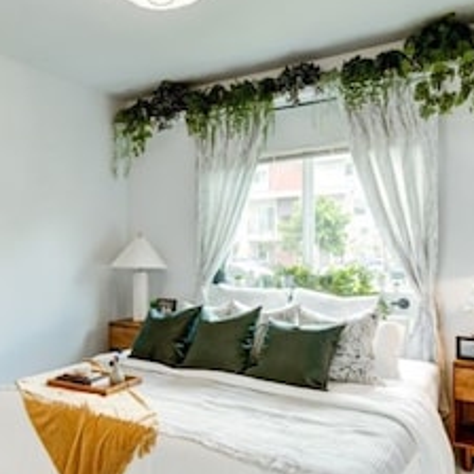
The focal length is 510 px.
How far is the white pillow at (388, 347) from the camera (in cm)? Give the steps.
Edges: (391, 320), (382, 382)
Actual span ≈ 35.0 cm
Apparent span = √((391 - 382)² + (382 - 320)²) = 63 px
Depth = focal length × actual span / apparent span = 510 × 35.0 / 63 = 283.3 cm
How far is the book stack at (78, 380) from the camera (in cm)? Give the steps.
Edges: (54, 377), (110, 383)
Actual span ≈ 28.7 cm
Apparent span = √((110 - 54)² + (383 - 377)²) = 56 px
Depth = focal length × actual span / apparent span = 510 × 28.7 / 56 = 261.4 cm
